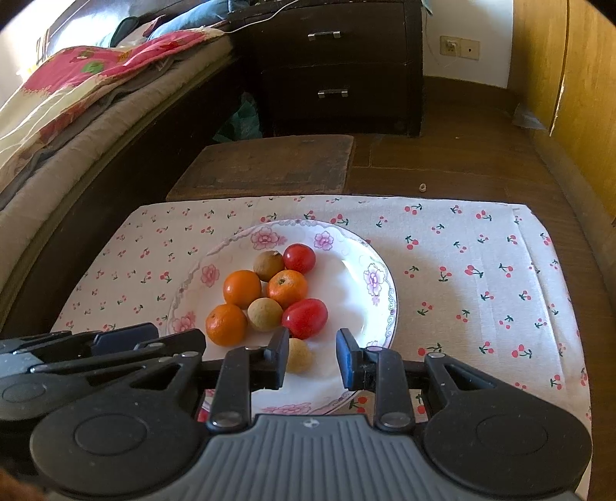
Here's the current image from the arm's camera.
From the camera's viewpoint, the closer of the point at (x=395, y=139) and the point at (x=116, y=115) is the point at (x=116, y=115).
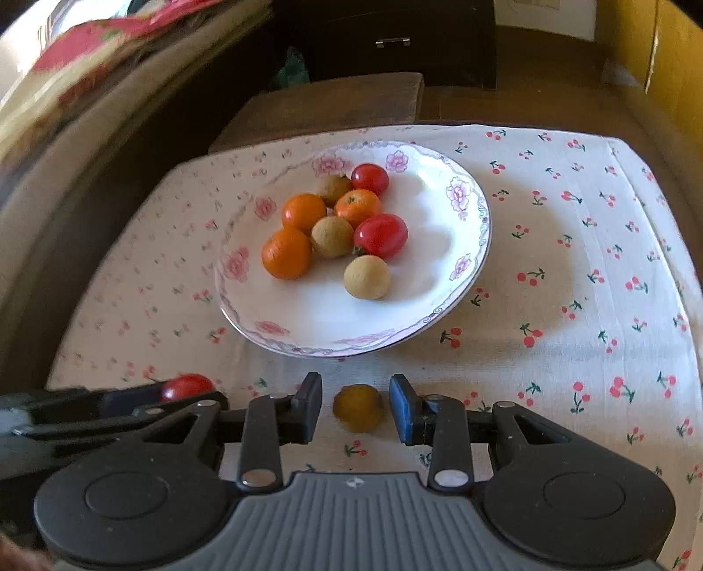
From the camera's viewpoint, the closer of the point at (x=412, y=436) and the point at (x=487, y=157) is the point at (x=412, y=436).
